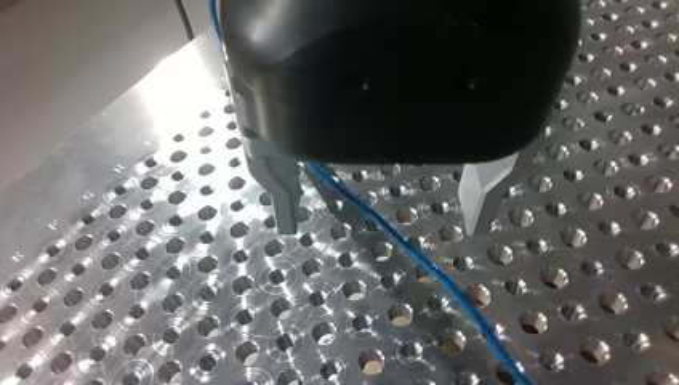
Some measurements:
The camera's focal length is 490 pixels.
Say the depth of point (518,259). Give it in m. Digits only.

0.183

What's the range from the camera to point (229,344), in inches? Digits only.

7.1

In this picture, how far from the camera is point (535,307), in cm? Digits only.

17.0

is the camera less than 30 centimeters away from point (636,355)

yes

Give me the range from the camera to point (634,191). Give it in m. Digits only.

0.193

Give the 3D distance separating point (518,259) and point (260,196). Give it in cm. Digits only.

11.4

